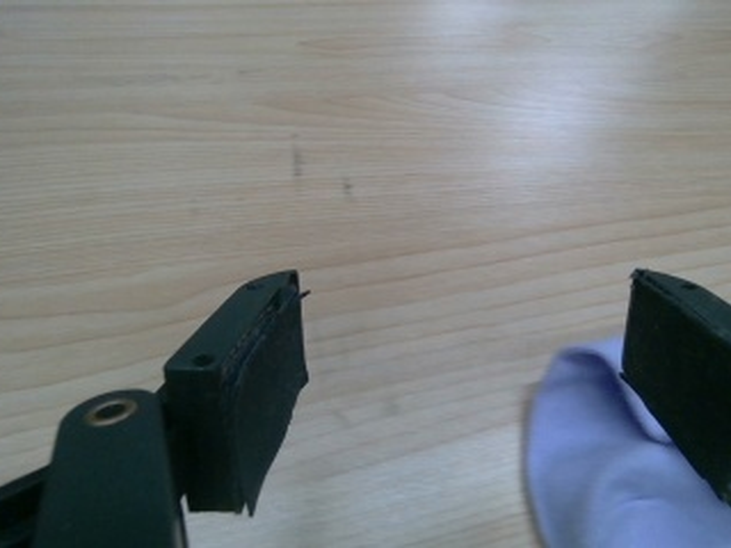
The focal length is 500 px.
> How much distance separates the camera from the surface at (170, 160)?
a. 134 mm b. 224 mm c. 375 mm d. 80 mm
b
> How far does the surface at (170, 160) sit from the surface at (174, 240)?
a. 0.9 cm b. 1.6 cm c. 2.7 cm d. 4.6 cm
d
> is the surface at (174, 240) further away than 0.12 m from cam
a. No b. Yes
b
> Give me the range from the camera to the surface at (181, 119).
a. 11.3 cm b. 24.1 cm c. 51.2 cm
b
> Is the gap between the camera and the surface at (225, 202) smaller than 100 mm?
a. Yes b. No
b
